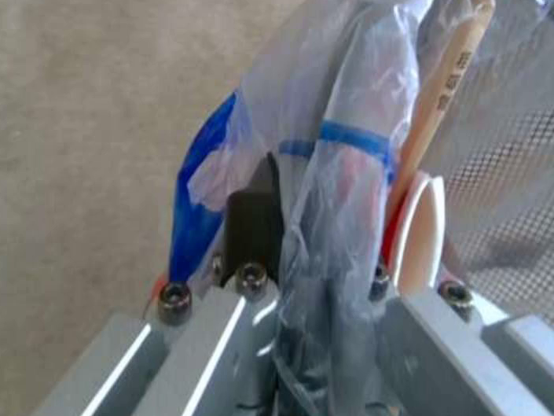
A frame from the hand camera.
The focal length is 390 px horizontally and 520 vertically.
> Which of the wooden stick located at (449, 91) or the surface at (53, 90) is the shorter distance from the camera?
Looks like the wooden stick located at (449, 91).
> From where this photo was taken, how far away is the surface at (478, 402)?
Roughly 6.7 cm.
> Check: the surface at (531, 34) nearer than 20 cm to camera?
Yes.
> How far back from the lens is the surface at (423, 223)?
The depth is 15.5 cm.
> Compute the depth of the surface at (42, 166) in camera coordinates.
Looks like 40.5 cm.
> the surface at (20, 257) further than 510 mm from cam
No.
